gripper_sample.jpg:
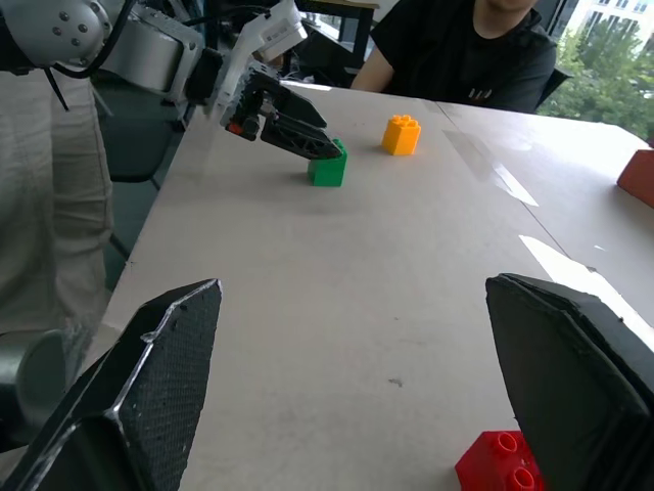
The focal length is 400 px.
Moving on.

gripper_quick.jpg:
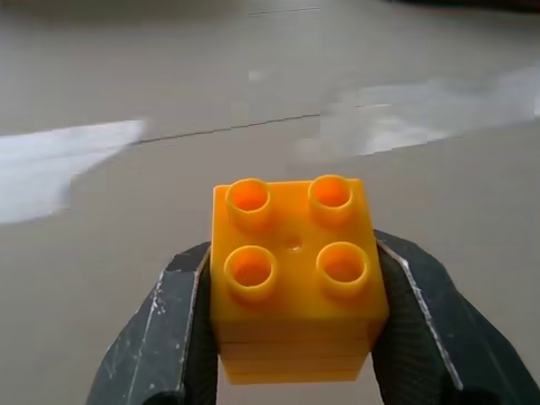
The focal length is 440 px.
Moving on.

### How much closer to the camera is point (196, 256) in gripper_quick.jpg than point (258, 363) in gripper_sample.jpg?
15.1 centimeters

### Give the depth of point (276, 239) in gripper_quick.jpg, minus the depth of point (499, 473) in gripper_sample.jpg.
-8.4 centimeters

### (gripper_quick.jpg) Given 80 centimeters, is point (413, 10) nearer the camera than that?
yes

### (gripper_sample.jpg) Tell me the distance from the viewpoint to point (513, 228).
40.8 centimeters

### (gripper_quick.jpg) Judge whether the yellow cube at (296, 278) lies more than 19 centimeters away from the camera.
no

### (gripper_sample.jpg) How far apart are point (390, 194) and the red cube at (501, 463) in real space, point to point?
29.0 centimeters

